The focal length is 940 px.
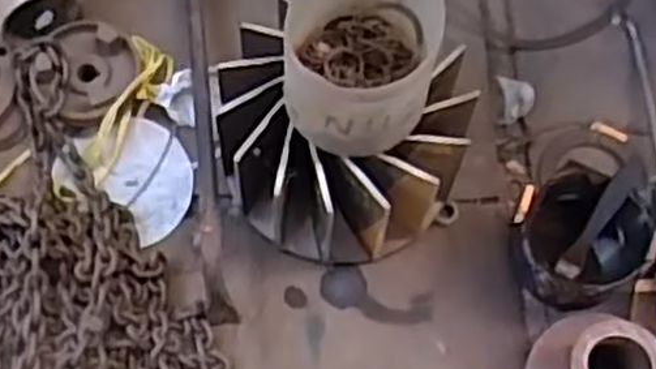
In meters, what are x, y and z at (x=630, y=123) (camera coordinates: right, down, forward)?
(0.292, -0.058, 0.950)

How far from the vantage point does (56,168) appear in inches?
34.03

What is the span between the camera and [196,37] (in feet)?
2.943

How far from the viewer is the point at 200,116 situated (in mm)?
872

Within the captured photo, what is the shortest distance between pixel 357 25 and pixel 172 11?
0.255m

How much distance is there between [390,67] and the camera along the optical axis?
752 millimetres

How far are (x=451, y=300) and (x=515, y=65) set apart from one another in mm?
257

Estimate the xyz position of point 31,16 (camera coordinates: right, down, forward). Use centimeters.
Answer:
(-28.3, -16.1, 88.7)

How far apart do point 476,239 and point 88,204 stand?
360 millimetres

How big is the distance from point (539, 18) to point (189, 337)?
0.484 metres

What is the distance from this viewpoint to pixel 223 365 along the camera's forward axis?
80.3 cm

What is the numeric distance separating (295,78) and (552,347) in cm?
31.8

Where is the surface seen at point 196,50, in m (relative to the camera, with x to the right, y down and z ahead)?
(-0.126, -0.128, 0.896)

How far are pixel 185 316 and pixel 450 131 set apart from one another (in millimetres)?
278

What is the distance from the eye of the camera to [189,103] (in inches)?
34.95

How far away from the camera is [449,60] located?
2.689ft

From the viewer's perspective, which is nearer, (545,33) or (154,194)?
(154,194)

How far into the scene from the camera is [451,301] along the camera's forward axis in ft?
2.811

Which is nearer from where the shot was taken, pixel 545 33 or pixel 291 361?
pixel 291 361

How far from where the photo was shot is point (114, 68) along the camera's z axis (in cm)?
88.9
